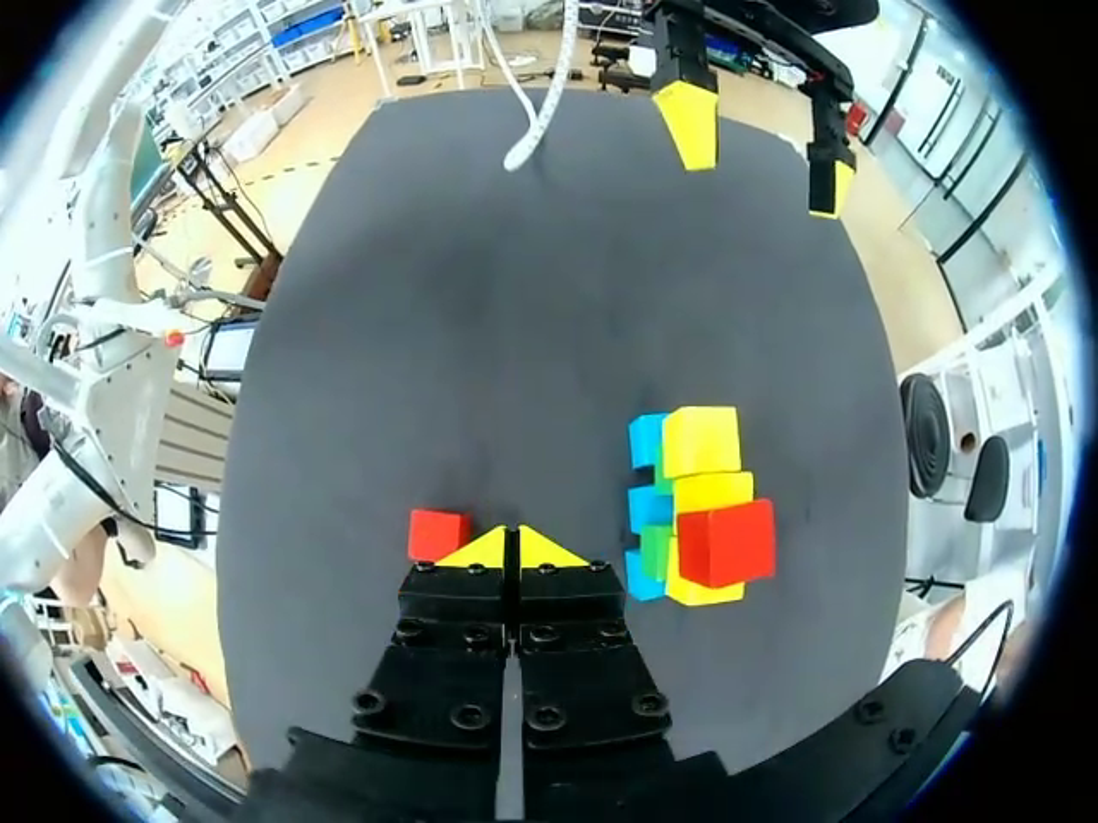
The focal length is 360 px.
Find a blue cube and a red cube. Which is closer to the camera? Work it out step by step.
Blue cube: pixel (645, 429), depth ≈ 21.0 cm
Red cube: pixel (726, 544), depth ≈ 10.7 cm
Depths: 10.7 < 21.0
Closer: red cube
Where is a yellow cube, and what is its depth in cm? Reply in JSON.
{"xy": [699, 432], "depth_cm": 14.9}
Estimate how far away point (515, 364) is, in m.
0.26
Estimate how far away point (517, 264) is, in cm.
28.1
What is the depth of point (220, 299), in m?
0.49
